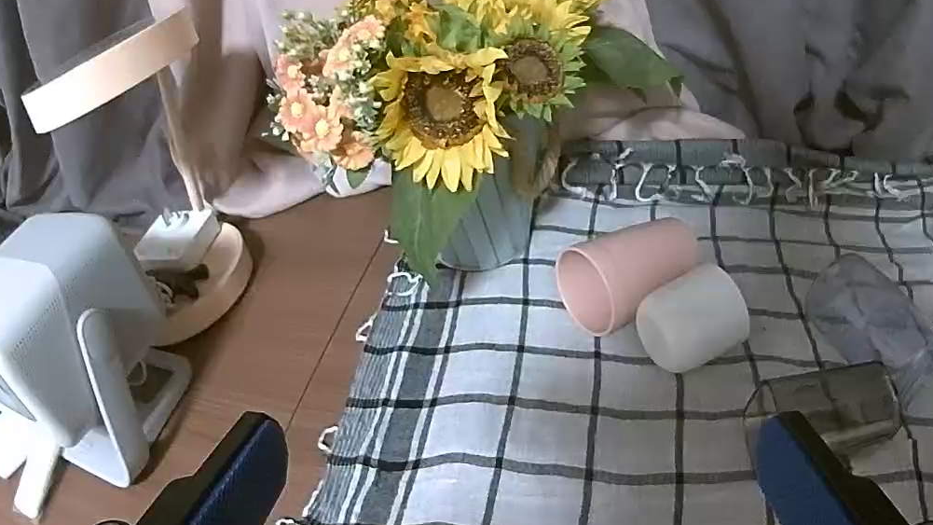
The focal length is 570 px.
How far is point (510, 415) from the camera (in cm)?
40.1
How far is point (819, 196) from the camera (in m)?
0.552
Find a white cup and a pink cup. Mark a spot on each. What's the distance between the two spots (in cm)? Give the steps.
White cup: at (695, 317), depth ≈ 38.7 cm
Pink cup: at (608, 274), depth ≈ 41.3 cm
Difference in the image plane ≈ 6.6 cm
Depth difference = 41.3 − 38.7 = 2.6 cm
Total distance = √(difference in the image plane² + depth difference²) = √(6.6² + 2.6²) = 7.1 cm
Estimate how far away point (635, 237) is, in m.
0.440
